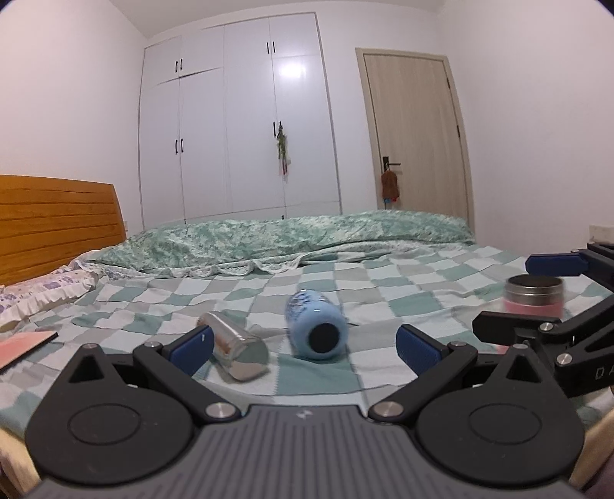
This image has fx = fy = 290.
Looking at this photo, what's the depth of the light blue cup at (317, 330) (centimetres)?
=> 37.7 centimetres
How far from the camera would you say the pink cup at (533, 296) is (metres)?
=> 0.232 metres
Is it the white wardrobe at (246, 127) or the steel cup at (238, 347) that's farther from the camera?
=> The white wardrobe
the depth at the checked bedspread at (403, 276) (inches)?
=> 30.1 inches
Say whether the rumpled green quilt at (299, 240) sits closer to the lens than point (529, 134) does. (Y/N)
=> Y
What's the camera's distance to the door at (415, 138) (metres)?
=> 2.174 metres
